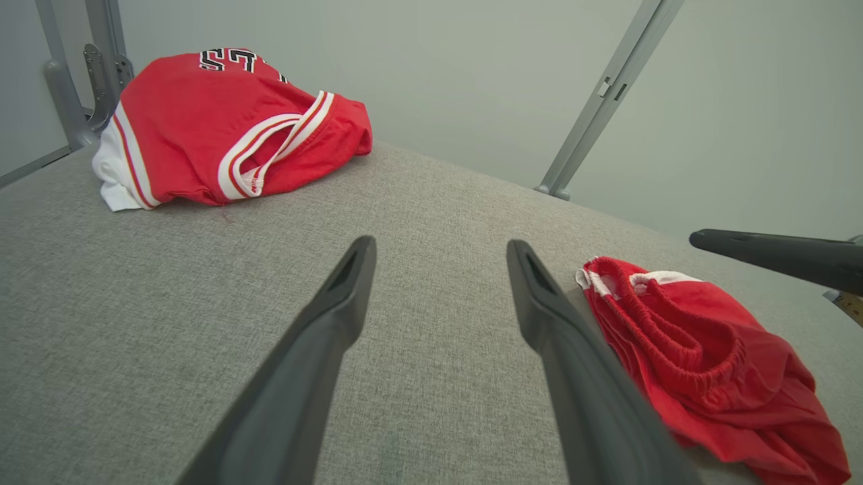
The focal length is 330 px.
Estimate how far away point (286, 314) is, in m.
0.186
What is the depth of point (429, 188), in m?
0.338
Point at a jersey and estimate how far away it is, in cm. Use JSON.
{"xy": [220, 137], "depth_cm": 24.1}
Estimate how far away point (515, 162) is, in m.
0.726
